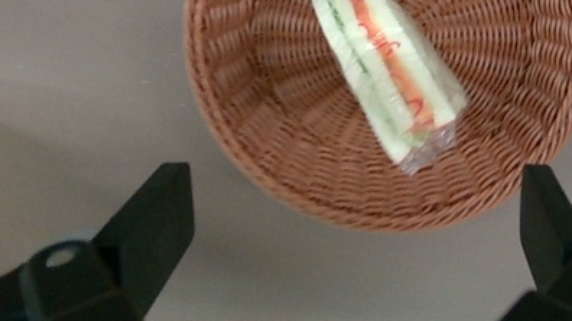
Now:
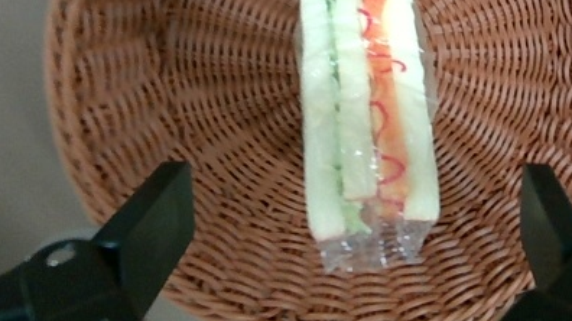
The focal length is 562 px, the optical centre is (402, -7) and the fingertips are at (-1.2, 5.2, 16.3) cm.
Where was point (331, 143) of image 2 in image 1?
[379, 110]
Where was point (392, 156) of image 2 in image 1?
[413, 99]
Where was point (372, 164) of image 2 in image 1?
[406, 109]
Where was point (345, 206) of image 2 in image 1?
[403, 138]
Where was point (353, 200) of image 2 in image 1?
[405, 133]
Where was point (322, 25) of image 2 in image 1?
[344, 45]
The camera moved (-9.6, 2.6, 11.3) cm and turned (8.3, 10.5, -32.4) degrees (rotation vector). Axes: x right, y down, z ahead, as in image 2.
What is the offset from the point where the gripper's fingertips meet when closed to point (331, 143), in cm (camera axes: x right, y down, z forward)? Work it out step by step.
Match in image 1: (379, 110)
Lens distortion: small
Corrected for the turn = (379, 110) rotated by (-8.3, -10.5, 32.4) degrees = (188, 137)
Shift in x = 188 - 331 = -143 px
Pixels from centre = 188 - 402 = -214 px
Depth = (focal length · move right - pixels from centre · move ahead) / shift = (562 · (-9.6) - (-214) · 11.3) / (-143) = (-5395.2 - (-2418.2)) / (-143) = -2977 / (-143) = 20.8 cm
Right of the camera = (x - centre x) · depth / focal length = (331 - 402) · 20.8 / 562 = -2.6 cm
Down from the camera = (y - centre y) · depth / focal length = (143 - (-7)) · 20.8 / 562 = 5.6 cm
From the fingertips = (right, down, depth) - fingertips = (-2.6, 5.6, 20.8) - (-1.2, 5.2, 16.3) = (-1.4, 0.4, 4.5) cm
Between the fingers? no
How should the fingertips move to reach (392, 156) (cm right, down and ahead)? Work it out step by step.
Match in image 1: (413, 99)
Lens distortion: small
Corrected for the turn = (413, 99) rotated by (-8.3, -10.5, 32.4) degrees = (227, 145)
Shift in x = 227 - 392 = -165 px
Pixels from centre = 227 - 402 = -175 px
Depth = (focal length · move right - pixels from centre · move ahead) / shift = (562 · (-9.6) - (-175) · 11.3) / (-165) = (-5395.2 - (-1977.5)) / (-165) = -3417.7 / (-165) = 20.7 cm
Right of the camera = (x - centre x) · depth / focal length = (392 - 402) · 20.7 / 562 = -0.4 cm
Down from the camera = (y - centre y) · depth / focal length = (156 - (-7)) · 20.7 / 562 = 6.0 cm
From the fingertips = (right, down, depth) - fingertips = (-0.4, 6.0, 20.7) - (-1.2, 5.2, 16.3) = (0.8, 0.8, 4.4) cm
Between the fingers? no
